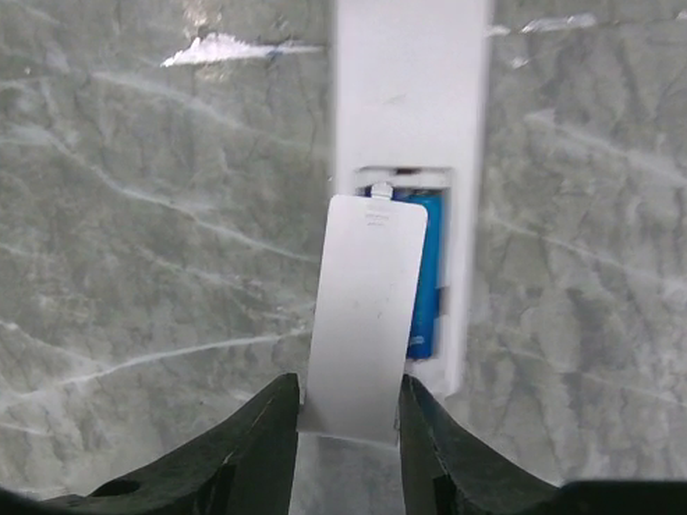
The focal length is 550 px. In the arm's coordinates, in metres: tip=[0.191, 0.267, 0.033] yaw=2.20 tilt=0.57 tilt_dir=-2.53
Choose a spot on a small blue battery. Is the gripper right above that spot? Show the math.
Small blue battery: at (421, 340)
Going straight down, the gripper lands at: (346, 390)
Gap right in the picture: about 0.020 m
Gap up in the picture: about 0.014 m
Picture right, in the arm's axes = (cos(yaw), sin(yaw)) = (cos(2.20), sin(2.20)) = (-0.589, 0.808)
Picture up, in the arm's axes = (-sin(yaw), cos(yaw)) = (-0.808, -0.589)
Move = gap right * picture right + gap up * picture up = 0.020 * (-0.589, 0.808) + 0.014 * (-0.808, -0.589) = (-0.023, 0.008) m
Target = tip + move = (0.191, 0.267) + (-0.023, 0.008) = (0.168, 0.275) m
Length of the move = sqrt((-0.023)^2 + 0.008^2) = 0.024 m
Lined up (within 0.02 m)? 0.024 >= 0.02, so no
